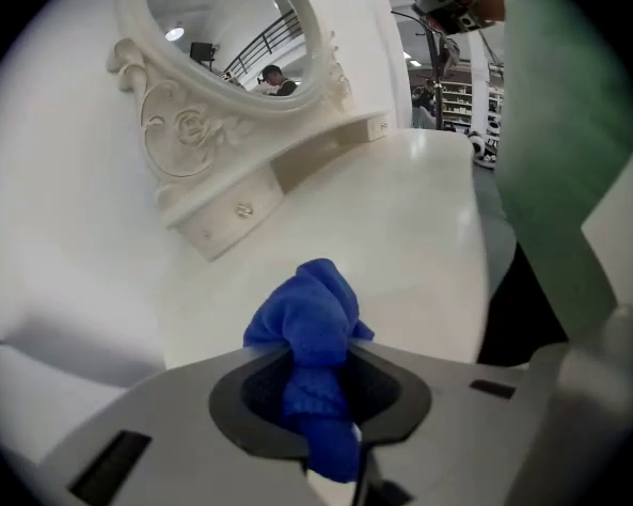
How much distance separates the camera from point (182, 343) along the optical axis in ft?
0.475

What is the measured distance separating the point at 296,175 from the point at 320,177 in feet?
0.233

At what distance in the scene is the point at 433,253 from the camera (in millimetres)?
146

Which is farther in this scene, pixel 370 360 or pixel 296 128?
pixel 296 128

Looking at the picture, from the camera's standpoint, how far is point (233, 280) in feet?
0.628

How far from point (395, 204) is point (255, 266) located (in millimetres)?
209

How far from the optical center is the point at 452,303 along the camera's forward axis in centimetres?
11.0

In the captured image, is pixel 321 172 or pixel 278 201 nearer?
pixel 278 201

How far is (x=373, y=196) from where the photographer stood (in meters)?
0.238

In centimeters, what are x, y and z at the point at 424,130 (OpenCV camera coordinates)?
(43.9, -50.5, 49.9)

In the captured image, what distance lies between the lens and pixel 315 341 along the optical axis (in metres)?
0.084

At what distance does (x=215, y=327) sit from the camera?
0.497ft

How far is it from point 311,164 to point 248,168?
0.231 metres

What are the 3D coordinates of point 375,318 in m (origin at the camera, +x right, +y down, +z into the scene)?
(0.049, 0.054, 0.123)

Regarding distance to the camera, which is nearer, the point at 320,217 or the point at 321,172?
the point at 320,217

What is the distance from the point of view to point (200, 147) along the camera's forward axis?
8.85 inches

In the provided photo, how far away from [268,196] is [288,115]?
25.7 cm
